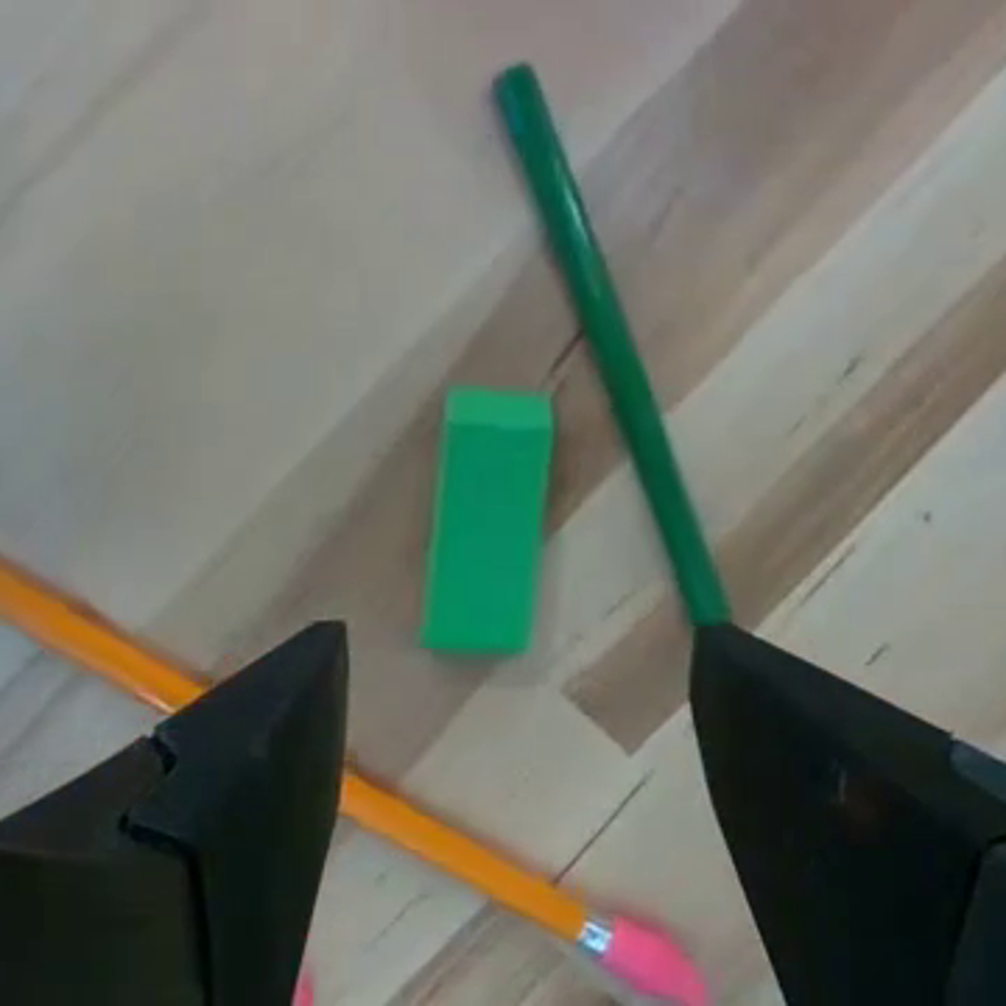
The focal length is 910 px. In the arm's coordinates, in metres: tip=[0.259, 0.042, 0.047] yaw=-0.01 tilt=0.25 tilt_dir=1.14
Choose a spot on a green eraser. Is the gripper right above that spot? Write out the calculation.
Green eraser: at (490, 523)
Where the gripper would land: (476, 574)
Offset right in the picture ≈ 0.003 m
Offset up in the picture ≈ 0.009 m
Picture right, in the arm's axes = (cos(yaw), sin(yaw)) = (cos(-0.01), sin(-0.01)) = (1.000, -0.010)
Picture up, in the arm's axes = (-sin(yaw), cos(yaw)) = (0.010, 1.000)
Move = offset right × picture right + offset up × picture up = 0.003 × (1.000, -0.010) + 0.009 × (0.010, 1.000) = (0.003, 0.009) m
New position = tip + move = (0.259, 0.042) + (0.003, 0.009) = (0.262, 0.051) m
Length of the move = √(0.003² + 0.009²) = 0.009 m
Lined up (within 0.02 m)? 0.009 < 0.02, so yes
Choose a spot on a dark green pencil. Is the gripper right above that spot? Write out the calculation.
Dark green pencil: at (613, 347)
Where the gripper would land: (476, 574)
Offset right in the picture ≈ 0.027 m
Offset up in the picture ≈ 0.041 m
Picture right, in the arm's axes = (cos(yaw), sin(yaw)) = (cos(-0.01), sin(-0.01)) = (1.000, -0.010)
Picture up, in the arm's axes = (-sin(yaw), cos(yaw)) = (0.010, 1.000)
Move = offset right × picture right + offset up × picture up = 0.027 × (1.000, -0.010) + 0.041 × (0.010, 1.000) = (0.027, 0.041) m
New position = tip + move = (0.259, 0.042) + (0.027, 0.041) = (0.286, 0.083) m
Length of the move = √(0.027² + 0.041²) = 0.049 m
Lined up (within 0.02 m)? 0.049 ≥ 0.02, so no
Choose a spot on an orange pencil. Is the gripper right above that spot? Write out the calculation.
Orange pencil: at (115, 644)
Where the gripper would land: (476, 574)
Offset right in the picture ≈ -0.066 m
Offset up in the picture ≈ -0.013 m
Picture right, in the arm's axes = (cos(yaw), sin(yaw)) = (cos(-0.01), sin(-0.01)) = (1.000, -0.010)
Picture up, in the arm's axes = (-sin(yaw), cos(yaw)) = (0.010, 1.000)
Move = offset right × picture right + offset up × picture up = -0.066 × (1.000, -0.010) + (-0.013) × (0.010, 1.000) = (-0.066, -0.012) m
New position = tip + move = (0.259, 0.042) + (-0.066, -0.012) = (0.193, 0.030) m
Length of the move = √((-0.066)² + (-0.012)²) = 0.067 m
Lined up (within 0.02 m)? 0.067 ≥ 0.02, so no
